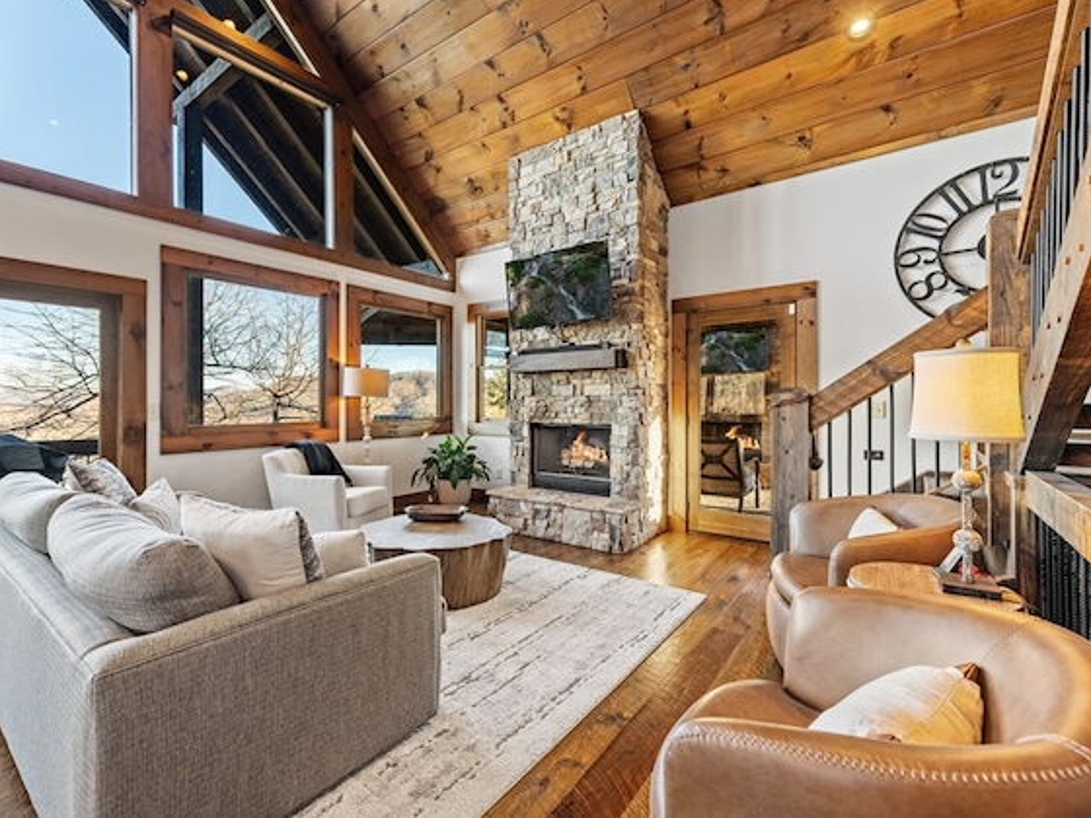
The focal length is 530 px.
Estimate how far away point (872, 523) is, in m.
2.232
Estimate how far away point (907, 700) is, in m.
0.945
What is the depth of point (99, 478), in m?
2.425
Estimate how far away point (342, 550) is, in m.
1.764
